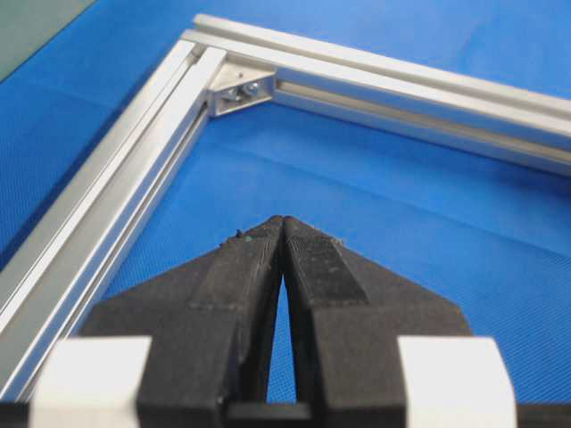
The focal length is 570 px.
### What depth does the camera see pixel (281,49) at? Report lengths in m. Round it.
About 0.34 m from the camera.

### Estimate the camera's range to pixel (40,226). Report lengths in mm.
Somewhere near 244 mm.

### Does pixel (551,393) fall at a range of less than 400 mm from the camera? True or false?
true

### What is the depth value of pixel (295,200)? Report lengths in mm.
That's 288 mm.

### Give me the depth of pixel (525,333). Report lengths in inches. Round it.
It's 10 in away.

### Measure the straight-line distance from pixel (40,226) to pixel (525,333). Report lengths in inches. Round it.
Straight line: 8 in.

